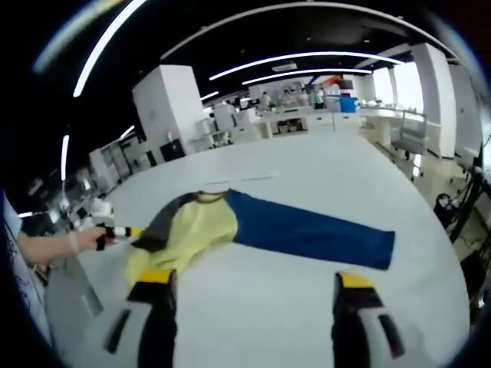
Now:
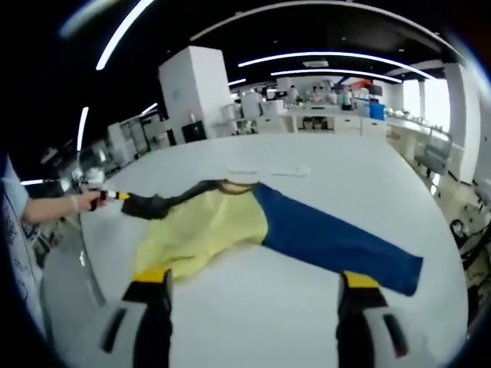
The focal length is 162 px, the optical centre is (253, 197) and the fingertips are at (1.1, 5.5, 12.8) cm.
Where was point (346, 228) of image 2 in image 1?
[311, 218]
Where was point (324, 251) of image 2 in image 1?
[293, 240]
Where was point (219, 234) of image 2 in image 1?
[197, 238]
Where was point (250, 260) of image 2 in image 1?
[225, 256]
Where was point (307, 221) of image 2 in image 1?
[274, 216]
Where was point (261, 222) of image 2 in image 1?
[232, 224]
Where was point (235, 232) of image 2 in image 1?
[210, 235]
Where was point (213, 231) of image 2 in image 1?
[192, 236]
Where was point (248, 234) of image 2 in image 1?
[221, 234]
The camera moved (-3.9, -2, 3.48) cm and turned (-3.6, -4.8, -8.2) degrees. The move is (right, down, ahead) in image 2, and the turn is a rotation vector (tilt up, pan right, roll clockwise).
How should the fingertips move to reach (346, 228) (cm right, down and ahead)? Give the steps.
Match in image 1: (311, 218)
Lens distortion: too large to triangulate
Depth by eye ≈ 27.7 cm
Right of the camera ≈ 18.4 cm
Down from the camera ≈ 6.2 cm
Offset = (right, down, depth) − fingertips = (18.4, 6.2, 27.7) − (1.1, 5.5, 12.8) = (17.3, 0.7, 14.9) cm
Between the fingers? no
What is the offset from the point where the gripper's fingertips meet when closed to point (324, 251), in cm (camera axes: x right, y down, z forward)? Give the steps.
Match in image 1: (293, 240)
Lens distortion: too large to triangulate
Depth by eye ≈ 24.8 cm
Right of the camera ≈ 12.4 cm
Down from the camera ≈ 9.2 cm
Offset = (right, down, depth) − fingertips = (12.4, 9.2, 24.8) − (1.1, 5.5, 12.8) = (11.3, 3.7, 12.0) cm
Between the fingers? no
